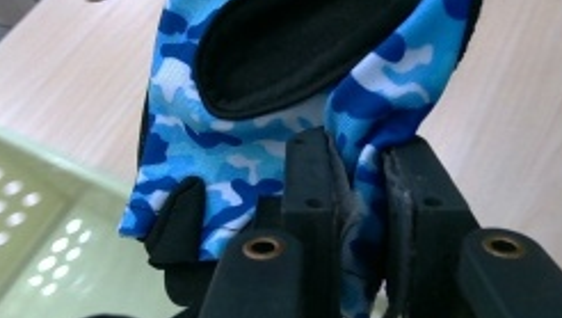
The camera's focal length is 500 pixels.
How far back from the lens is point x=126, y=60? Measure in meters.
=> Around 0.420m
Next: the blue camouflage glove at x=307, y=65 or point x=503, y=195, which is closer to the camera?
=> The blue camouflage glove at x=307, y=65
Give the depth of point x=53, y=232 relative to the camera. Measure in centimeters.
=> Around 34.1cm
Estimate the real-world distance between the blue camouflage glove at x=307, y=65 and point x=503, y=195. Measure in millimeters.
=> Around 189mm
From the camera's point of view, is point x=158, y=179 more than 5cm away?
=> Yes
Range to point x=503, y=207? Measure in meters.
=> Around 0.242m
